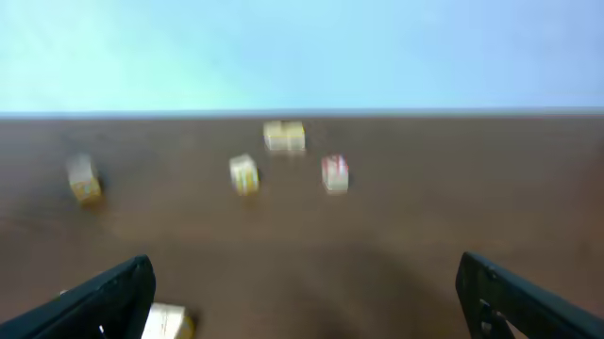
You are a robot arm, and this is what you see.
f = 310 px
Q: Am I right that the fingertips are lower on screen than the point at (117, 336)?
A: No.
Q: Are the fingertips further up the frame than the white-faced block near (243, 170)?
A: No.
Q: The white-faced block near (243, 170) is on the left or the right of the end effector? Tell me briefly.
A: Left, that's it.
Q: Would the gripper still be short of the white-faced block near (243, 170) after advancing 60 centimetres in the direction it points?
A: no
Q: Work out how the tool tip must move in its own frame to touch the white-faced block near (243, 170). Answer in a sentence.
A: The gripper should go 7.7 centimetres left, 10.5 centimetres down and 30.5 centimetres forward.
